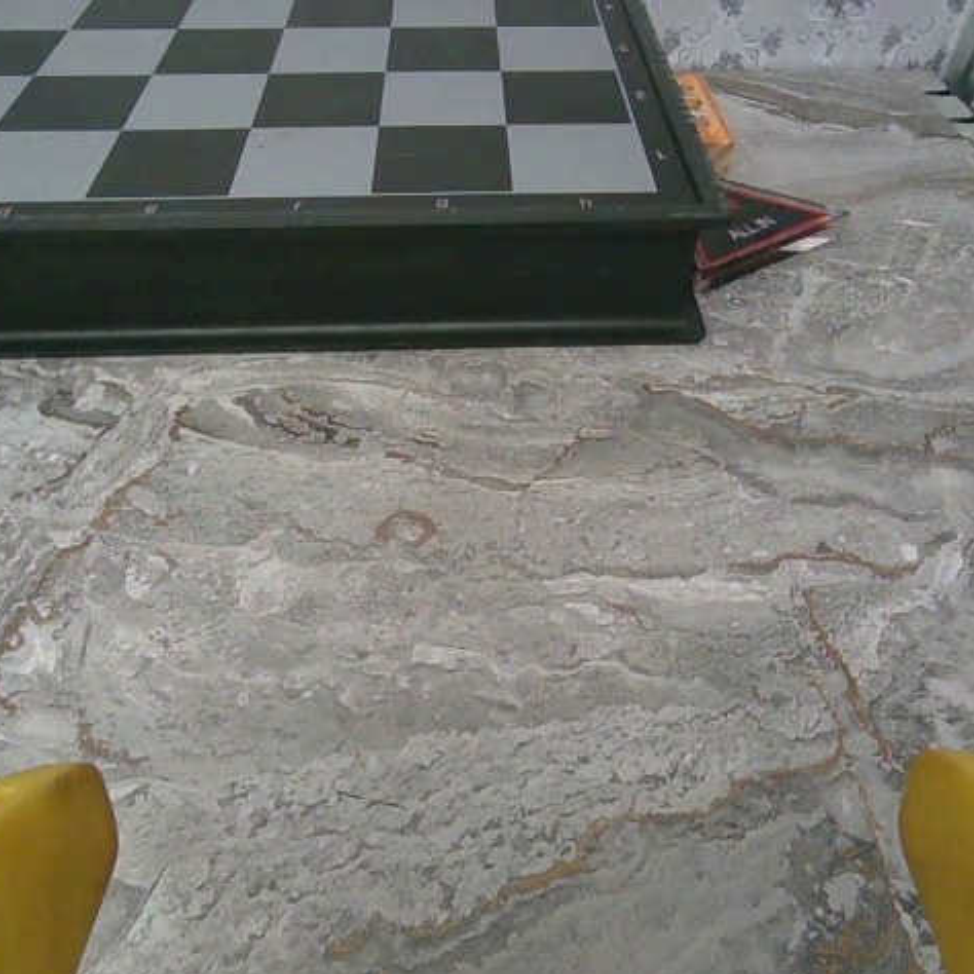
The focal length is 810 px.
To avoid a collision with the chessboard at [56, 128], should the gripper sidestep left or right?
Right

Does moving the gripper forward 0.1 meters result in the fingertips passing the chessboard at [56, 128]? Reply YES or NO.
NO

